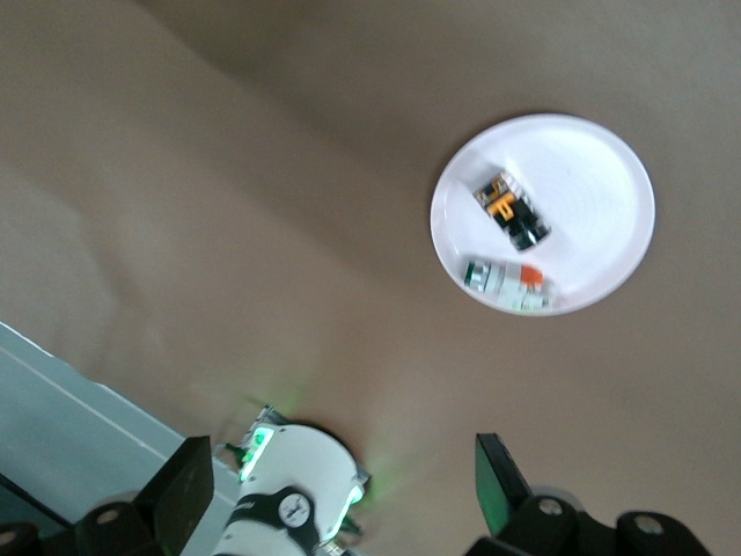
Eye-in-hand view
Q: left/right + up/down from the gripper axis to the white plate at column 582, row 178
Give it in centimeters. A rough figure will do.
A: right by 19cm and up by 12cm
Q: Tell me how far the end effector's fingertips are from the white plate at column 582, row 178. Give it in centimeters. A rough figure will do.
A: about 31cm
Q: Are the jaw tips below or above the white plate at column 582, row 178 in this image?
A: below
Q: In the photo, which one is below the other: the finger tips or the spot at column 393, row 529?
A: the spot at column 393, row 529
